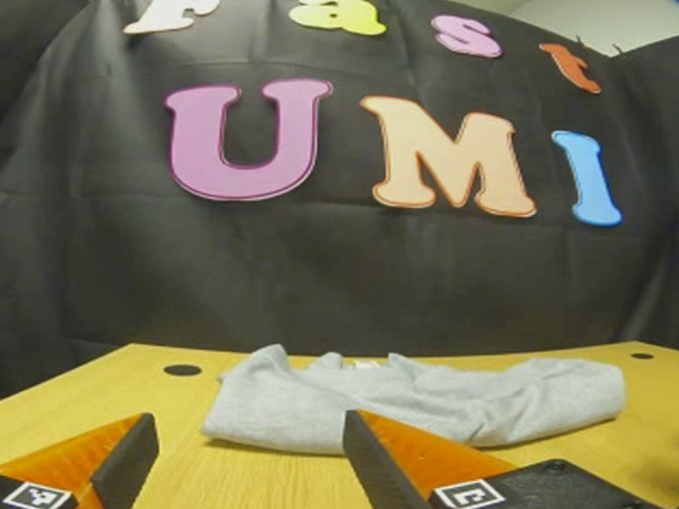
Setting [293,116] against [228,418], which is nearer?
[228,418]

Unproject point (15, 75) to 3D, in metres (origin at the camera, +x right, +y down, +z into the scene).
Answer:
(-0.601, -0.426, 0.486)

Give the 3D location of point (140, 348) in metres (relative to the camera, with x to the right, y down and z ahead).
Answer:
(-0.336, 0.183, 0.581)

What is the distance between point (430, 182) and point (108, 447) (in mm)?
683

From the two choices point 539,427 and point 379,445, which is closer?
point 379,445

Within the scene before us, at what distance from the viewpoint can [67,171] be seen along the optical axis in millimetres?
570

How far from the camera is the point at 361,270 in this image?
66.4 cm

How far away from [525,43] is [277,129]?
754mm

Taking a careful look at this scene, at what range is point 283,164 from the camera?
644mm

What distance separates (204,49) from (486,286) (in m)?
0.763

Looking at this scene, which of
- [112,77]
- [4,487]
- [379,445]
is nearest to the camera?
[4,487]

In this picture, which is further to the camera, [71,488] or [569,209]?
[569,209]

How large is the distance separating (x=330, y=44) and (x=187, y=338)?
71.1cm

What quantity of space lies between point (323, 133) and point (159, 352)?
0.519 m

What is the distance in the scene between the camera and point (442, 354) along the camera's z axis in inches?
27.25

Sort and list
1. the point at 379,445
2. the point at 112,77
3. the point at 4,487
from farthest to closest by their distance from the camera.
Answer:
the point at 112,77, the point at 379,445, the point at 4,487

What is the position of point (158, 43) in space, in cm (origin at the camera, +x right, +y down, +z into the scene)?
(-34.4, -51.5, 63.6)

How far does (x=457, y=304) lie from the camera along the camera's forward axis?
2.286ft

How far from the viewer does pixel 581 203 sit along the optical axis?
709 millimetres

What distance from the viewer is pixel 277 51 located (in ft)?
2.216

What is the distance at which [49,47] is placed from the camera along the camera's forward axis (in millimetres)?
557

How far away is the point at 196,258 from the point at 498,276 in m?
0.556

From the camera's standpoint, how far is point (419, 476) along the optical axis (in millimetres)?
92
